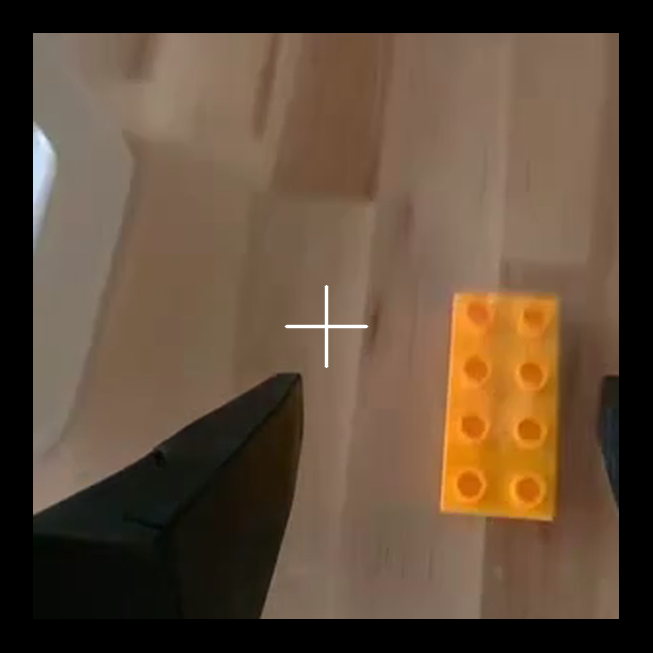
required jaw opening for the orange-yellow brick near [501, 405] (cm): 3.1
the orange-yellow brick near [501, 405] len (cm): 6.3
